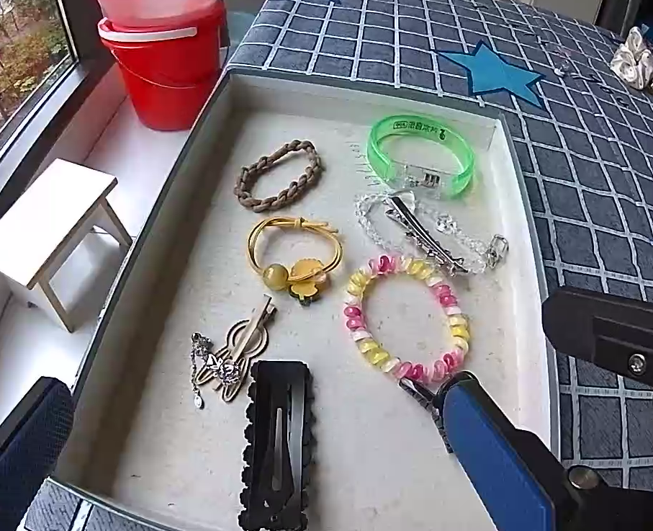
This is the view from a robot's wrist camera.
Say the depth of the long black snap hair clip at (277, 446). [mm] 182 mm.
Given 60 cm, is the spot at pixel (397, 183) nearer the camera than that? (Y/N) Y.
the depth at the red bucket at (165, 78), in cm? 98.4 cm.
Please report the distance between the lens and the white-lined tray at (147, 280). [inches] 8.4 in.
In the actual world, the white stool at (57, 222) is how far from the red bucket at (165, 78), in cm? 49.3 cm.
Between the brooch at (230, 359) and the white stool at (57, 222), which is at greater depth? The white stool.
